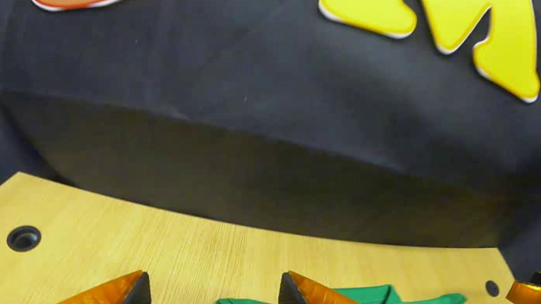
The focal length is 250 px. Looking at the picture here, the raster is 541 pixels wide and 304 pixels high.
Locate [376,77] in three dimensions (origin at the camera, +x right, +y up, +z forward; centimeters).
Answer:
(10.4, 8.3, 21.8)

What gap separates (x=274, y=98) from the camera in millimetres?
232

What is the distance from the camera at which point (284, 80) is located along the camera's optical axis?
225 mm

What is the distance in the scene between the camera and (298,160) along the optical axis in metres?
0.26

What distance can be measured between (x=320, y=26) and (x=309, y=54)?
35mm

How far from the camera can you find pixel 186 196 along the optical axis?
291 millimetres

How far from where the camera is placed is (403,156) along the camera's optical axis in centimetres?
25.8

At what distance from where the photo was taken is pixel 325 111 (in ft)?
0.77

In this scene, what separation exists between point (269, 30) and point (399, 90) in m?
0.14

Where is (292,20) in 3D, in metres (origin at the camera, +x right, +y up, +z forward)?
(0.025, 0.136, 0.199)

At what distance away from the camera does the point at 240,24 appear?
19.9 centimetres

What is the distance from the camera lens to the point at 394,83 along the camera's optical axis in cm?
22.1

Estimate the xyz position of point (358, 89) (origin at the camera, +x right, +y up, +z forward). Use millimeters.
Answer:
(86, 70, 225)

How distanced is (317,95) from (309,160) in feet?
0.26

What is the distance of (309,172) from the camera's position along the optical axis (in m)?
0.27

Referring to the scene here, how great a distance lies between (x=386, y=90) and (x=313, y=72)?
0.08m
